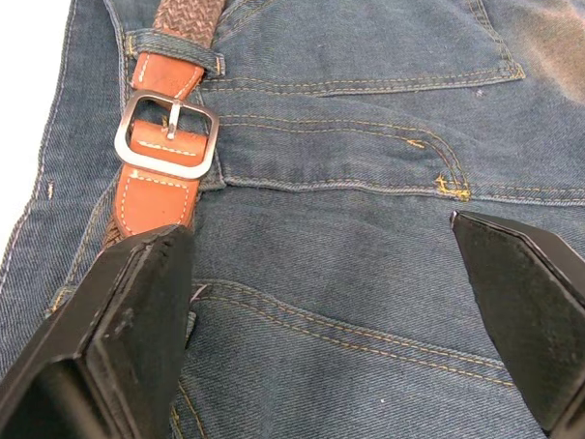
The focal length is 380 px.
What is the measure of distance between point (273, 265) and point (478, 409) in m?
0.099

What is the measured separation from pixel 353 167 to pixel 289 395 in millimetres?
107

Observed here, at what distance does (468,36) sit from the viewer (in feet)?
0.824

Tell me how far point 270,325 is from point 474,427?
88mm

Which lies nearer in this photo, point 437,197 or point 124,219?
point 124,219

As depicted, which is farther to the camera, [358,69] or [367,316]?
[358,69]

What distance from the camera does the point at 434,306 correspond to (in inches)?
6.46

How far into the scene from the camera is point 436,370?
152mm

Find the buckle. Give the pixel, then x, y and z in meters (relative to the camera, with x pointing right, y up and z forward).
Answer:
[168, 133], at (-0.048, 0.033, 0.145)

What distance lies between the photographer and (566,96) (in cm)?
24.0

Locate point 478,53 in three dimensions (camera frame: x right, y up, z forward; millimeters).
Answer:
(123, 110, 246)

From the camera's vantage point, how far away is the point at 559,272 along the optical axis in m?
0.065

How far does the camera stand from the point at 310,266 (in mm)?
163

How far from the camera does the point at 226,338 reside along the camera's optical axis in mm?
144

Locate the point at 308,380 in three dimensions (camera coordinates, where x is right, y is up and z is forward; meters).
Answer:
(0.006, -0.061, 0.145)

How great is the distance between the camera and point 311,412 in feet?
0.459

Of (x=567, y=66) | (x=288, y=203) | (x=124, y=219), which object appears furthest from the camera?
(x=567, y=66)

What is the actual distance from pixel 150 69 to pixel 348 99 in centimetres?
10.3
